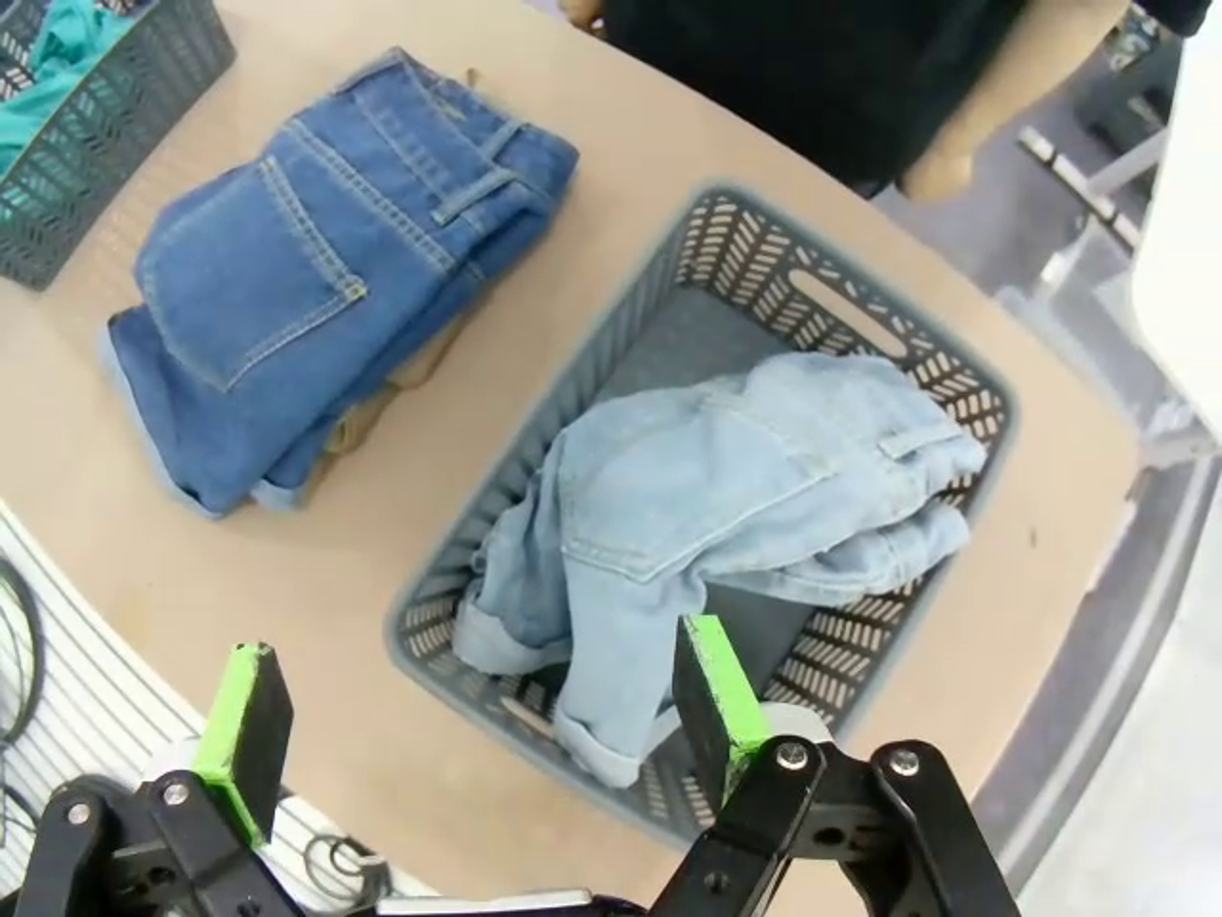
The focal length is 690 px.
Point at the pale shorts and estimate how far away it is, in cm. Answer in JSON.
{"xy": [736, 488], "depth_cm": 30.0}
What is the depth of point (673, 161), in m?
0.473
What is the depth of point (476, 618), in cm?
35.7
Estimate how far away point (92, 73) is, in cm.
33.8
